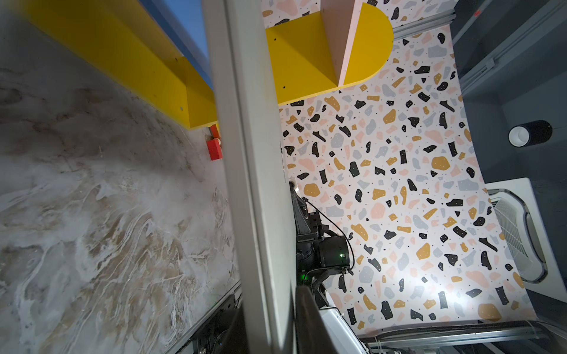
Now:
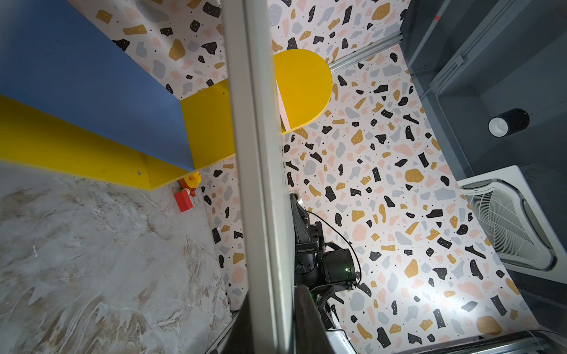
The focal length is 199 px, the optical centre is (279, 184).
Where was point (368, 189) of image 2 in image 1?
[393, 170]
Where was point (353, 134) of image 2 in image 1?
[386, 113]
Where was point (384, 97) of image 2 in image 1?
[423, 79]
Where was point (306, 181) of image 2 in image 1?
[331, 154]
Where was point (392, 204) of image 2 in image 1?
[414, 188]
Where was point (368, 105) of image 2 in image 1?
[406, 85]
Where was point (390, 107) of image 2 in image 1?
[428, 91]
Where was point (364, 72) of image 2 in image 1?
[408, 49]
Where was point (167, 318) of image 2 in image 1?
[198, 253]
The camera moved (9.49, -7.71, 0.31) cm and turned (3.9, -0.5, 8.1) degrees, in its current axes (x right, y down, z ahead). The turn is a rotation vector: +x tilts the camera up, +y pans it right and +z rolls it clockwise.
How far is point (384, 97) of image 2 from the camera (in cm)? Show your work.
Same point in image 1: (423, 79)
Lens distortion: small, but non-square pixels can throw off triangulation
Depth by eye ~ 77.6 cm
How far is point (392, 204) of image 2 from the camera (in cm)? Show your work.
Same point in image 1: (414, 188)
Lens distortion: small
Without the rotation = (414, 188) rotated by (-3.9, 0.5, -8.1) degrees = (417, 182)
Disparity in x = 417 - 392 = 25 px
Pixels from centre = 417 - 279 = 138 px
Depth = (focal length * move right - pixels from centre * move ahead) / disparity = (199 * 9.49 - 138 * 0.31) / 25 = (1888.51 - 42.78) / 25 = 1845.73 / 25 = 73.8 cm
